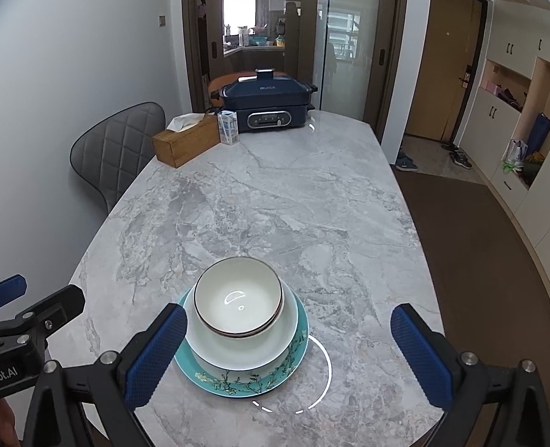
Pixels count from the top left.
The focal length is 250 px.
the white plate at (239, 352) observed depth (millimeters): 287
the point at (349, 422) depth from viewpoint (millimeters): 258
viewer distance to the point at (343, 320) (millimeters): 379
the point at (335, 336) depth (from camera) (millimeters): 359
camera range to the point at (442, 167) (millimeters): 2203
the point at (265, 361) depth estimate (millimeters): 274
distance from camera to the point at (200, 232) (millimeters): 523
